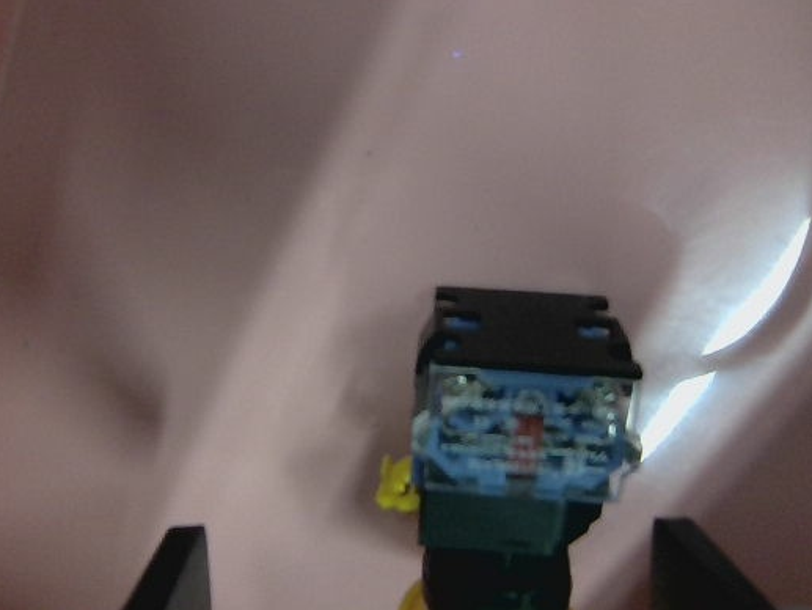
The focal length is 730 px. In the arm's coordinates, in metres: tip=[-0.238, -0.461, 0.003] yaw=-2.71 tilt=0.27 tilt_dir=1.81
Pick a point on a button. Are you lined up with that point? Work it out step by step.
Button: at (525, 448)
Going straight down, the gripper lands at: (425, 538)
Gap right in the image ~ 0.016 m
Gap up in the image ~ 0.043 m
Image right, in the arm's axes = (cos(yaw), sin(yaw)) = (cos(-2.71), sin(-2.71)) = (-0.908, -0.418)
Image up, in the arm's axes = (-sin(yaw), cos(yaw)) = (0.418, -0.908)
Move = gap right * image right + gap up * image up = 0.016 * (-0.908, -0.418) + 0.043 * (0.418, -0.908) = (0.003, -0.046) m
Goal = tip + move = (-0.238, -0.461) + (0.003, -0.046) = (-0.235, -0.507) m
Distance to move = sqrt(0.003**2 + (-0.046)**2) = 0.046 m
Lined up (within 0.02 m)? 0.046 >= 0.02, so no
